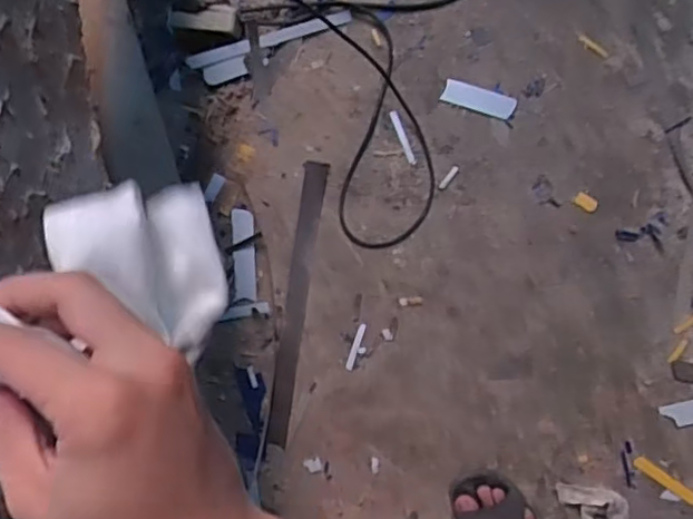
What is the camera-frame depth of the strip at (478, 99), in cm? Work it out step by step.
Edges: (443, 88), (514, 110)
Real span across the line of sight ≈ 11.6 cm
Span in the image = √((514 − 443)² + (110 − 88)²) = 74 px
Focal length ≈ 690 px
Distance from the camera = focal length × real span ÷ span in the image = 690 × 11.6 ÷ 74 = 108.2 cm
